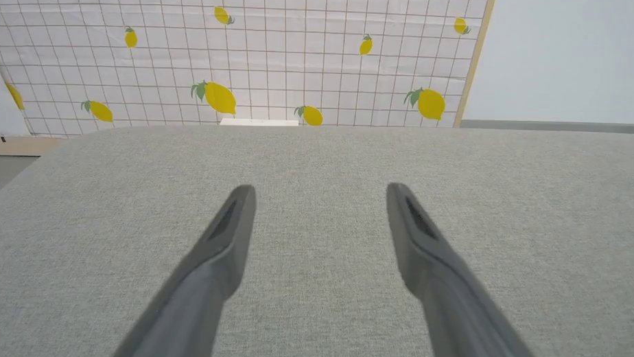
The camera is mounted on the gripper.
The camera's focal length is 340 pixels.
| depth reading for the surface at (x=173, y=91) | 0.895 meters |
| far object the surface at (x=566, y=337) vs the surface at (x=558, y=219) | the surface at (x=558, y=219) |
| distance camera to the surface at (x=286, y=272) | 0.228 meters |
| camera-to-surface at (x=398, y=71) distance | 0.900 meters |
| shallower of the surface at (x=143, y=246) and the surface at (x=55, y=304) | the surface at (x=55, y=304) |
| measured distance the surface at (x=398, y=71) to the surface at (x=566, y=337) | 0.804 meters |
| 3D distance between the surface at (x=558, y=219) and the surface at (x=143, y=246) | 0.337 meters |
